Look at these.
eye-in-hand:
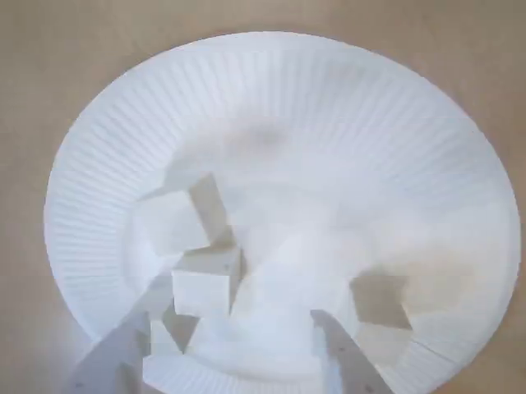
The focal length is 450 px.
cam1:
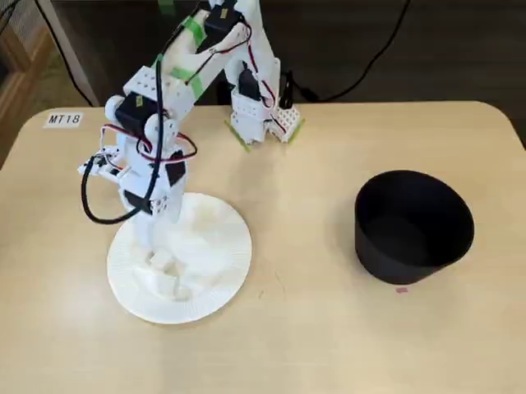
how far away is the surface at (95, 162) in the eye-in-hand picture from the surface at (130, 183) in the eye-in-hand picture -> 1.5 centimetres
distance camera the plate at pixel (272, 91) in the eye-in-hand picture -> 12.6 centimetres
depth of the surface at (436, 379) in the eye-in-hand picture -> 16.5 centimetres
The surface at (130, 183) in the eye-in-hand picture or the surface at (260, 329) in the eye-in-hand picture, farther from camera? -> the surface at (260, 329) in the eye-in-hand picture
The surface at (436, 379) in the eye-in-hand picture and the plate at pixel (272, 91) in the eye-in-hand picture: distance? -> 13.1 centimetres
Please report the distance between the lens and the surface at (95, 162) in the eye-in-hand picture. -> 13.6 centimetres
